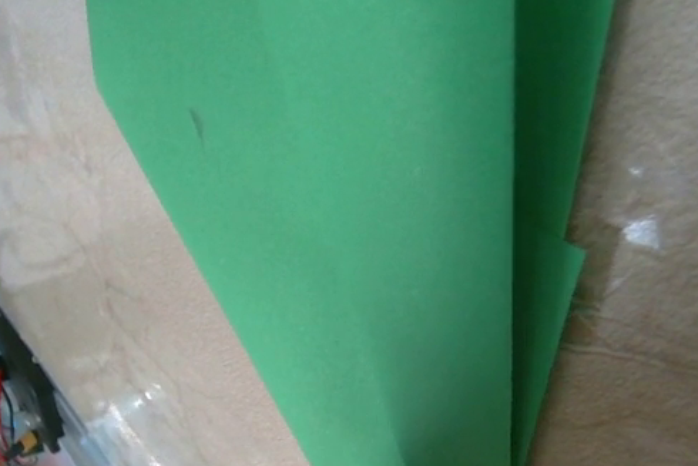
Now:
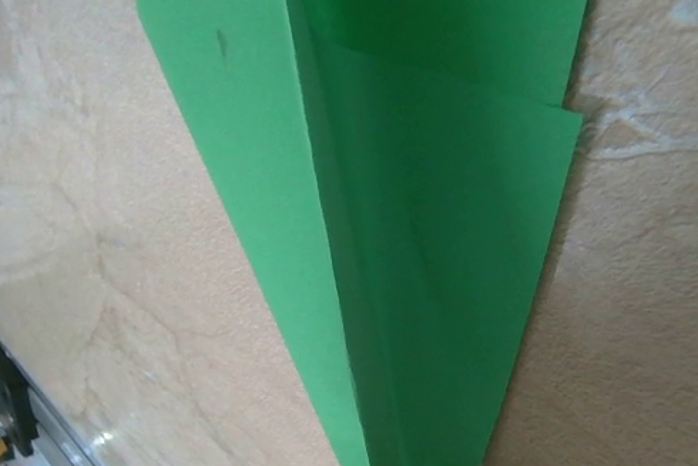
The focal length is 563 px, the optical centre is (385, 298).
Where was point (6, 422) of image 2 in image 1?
[34, 422]
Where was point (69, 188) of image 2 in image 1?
[78, 232]
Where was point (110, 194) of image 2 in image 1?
[114, 248]
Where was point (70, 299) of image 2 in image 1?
[84, 329]
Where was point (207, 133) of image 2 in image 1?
[196, 220]
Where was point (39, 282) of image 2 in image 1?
[57, 305]
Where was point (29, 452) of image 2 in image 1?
[56, 449]
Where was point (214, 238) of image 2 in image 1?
[207, 314]
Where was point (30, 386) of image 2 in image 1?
[55, 390]
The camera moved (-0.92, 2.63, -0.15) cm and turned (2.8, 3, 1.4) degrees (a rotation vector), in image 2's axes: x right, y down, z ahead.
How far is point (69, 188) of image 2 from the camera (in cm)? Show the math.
Match in image 1: (78, 232)
Lens distortion: small
Corrected for the turn = (78, 232) rotated by (-2.8, -3, -1.4) degrees = (39, 266)
Disparity in y = 266 - 188 = 78 px
Pixels from centre = 266 - 298 = -32 px
Depth = (focal length · move down - pixels from centre · move ahead) / disparity = (563 · 2.63 - (-32) · (-0.15)) / 78 = (1480.69 - 4.8) / 78 = 1475.89 / 78 = 18.9 cm
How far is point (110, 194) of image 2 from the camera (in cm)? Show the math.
Match in image 1: (114, 248)
Lens distortion: small
Corrected for the turn = (114, 248) rotated by (-2.8, -3, -1.4) degrees = (77, 282)
Disparity in y = 282 - 194 = 88 px
Pixels from centre = 282 - 298 = -16 px
Depth = (focal length · move down - pixels from centre · move ahead) / disparity = (563 · 2.63 - (-16) · (-0.15)) / 88 = (1480.69 - 2.4) / 88 = 1478.29 / 88 = 16.8 cm
